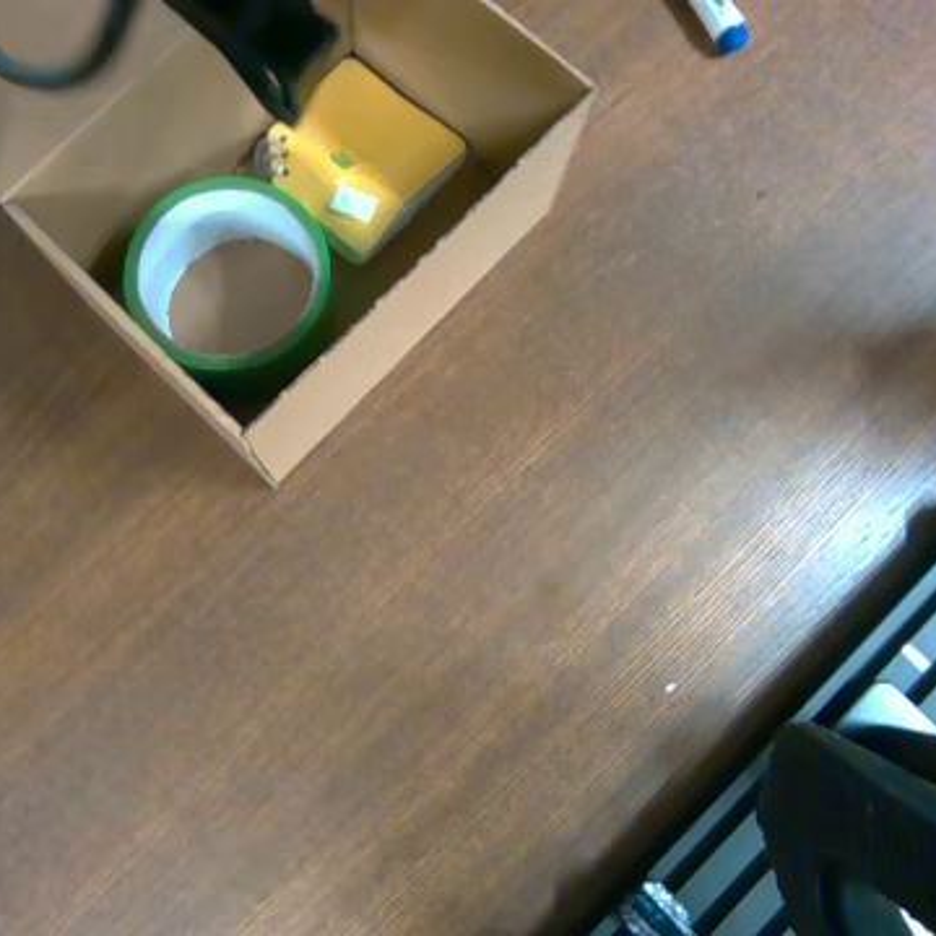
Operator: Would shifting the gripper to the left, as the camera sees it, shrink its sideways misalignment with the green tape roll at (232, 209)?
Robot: Yes.
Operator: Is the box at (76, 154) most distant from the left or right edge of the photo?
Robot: Right.
